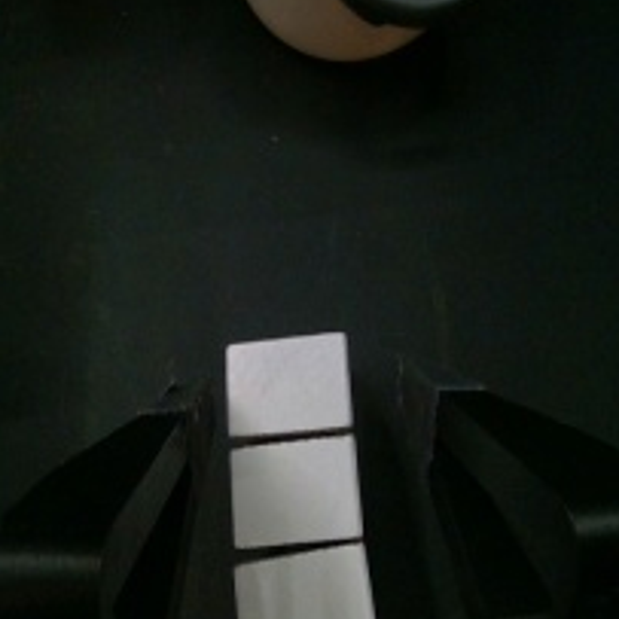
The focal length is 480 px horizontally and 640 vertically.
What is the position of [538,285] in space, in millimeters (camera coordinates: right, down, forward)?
(77, -6, 166)

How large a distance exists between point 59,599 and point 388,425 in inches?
4.42

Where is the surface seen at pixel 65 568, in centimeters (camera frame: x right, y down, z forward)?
(-3.6, 2.9, 6.8)

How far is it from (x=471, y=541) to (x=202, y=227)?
0.407 ft

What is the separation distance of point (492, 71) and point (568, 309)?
0.240 feet

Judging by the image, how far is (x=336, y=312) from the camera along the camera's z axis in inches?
6.71

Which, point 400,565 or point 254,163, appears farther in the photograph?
point 254,163

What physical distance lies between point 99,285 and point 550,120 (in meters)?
0.175

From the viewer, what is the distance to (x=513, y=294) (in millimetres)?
166

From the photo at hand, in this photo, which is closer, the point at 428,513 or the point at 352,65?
the point at 428,513

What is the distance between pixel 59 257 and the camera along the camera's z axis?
0.187 meters

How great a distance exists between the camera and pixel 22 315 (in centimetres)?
18.3

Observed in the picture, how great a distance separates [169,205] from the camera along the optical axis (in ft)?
0.614

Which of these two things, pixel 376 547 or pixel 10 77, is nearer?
pixel 376 547

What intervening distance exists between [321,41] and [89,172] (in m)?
0.102

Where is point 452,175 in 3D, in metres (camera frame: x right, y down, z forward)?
(0.052, -0.037, 0.178)

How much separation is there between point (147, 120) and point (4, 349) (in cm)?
8.9

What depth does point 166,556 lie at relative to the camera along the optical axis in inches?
4.25

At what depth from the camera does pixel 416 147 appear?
0.182m

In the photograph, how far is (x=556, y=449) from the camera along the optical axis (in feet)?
0.292

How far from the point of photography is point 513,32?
18.9 cm
